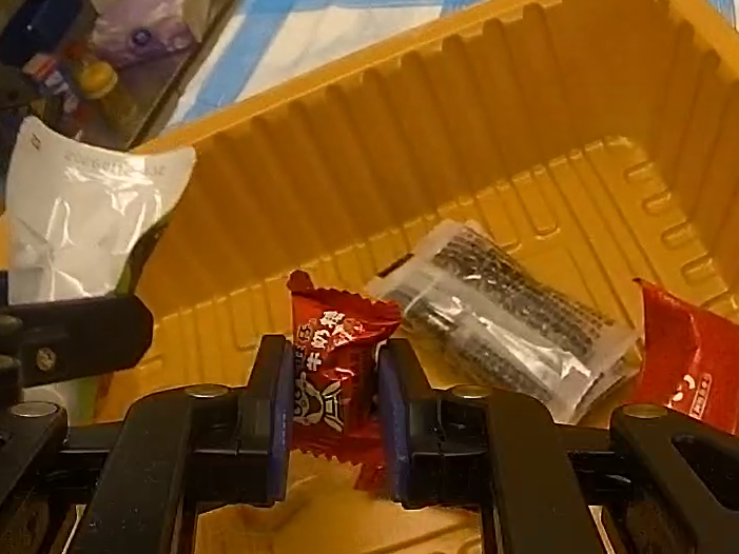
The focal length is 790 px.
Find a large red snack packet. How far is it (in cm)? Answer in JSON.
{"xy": [338, 331], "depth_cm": 13.7}
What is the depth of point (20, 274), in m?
0.191
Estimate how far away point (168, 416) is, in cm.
8.9
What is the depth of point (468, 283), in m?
0.251
